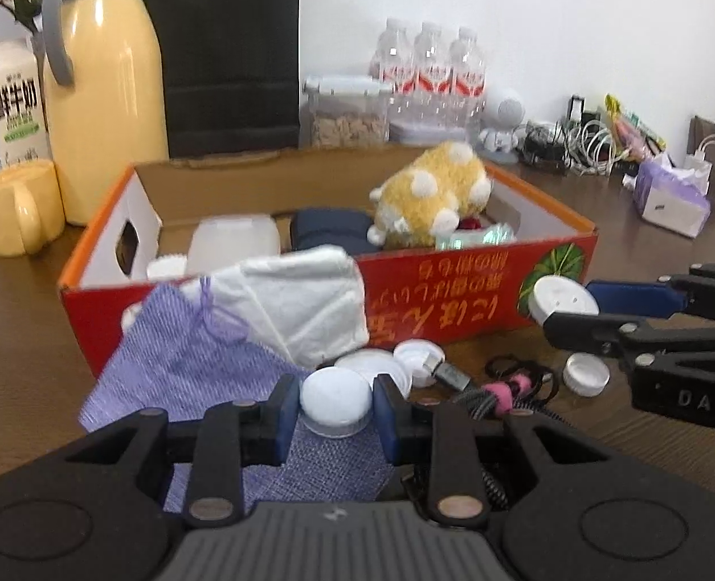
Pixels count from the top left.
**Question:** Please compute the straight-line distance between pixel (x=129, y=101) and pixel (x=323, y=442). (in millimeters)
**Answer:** 393 mm

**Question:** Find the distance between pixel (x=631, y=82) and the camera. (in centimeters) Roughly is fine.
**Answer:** 73 cm

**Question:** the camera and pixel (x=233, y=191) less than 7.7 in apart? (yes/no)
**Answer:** no

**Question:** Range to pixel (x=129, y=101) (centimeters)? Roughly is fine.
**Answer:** 36 cm

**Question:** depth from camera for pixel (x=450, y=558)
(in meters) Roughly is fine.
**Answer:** 0.05 m

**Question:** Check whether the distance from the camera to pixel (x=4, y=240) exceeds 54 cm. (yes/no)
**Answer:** no

